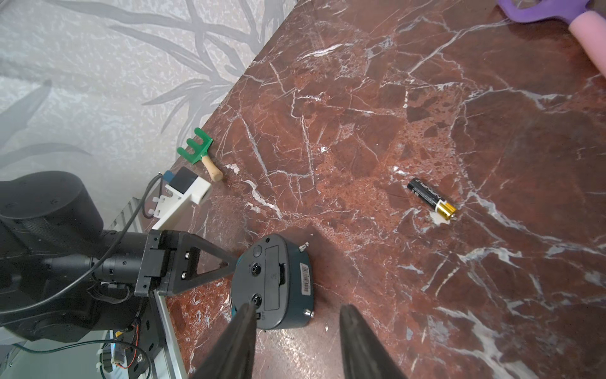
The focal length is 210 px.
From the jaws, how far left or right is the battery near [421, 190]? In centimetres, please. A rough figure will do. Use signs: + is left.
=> -13
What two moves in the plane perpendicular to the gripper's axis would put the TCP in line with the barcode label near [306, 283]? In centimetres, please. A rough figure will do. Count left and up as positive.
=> (-1, -10)
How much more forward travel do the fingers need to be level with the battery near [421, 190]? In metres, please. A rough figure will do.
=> 0.13
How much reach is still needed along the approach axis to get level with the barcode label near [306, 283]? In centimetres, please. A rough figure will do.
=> 10
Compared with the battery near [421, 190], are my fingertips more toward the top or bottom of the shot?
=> Bottom
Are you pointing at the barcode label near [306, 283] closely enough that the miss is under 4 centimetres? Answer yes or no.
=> No
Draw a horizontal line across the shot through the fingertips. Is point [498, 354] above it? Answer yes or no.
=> No
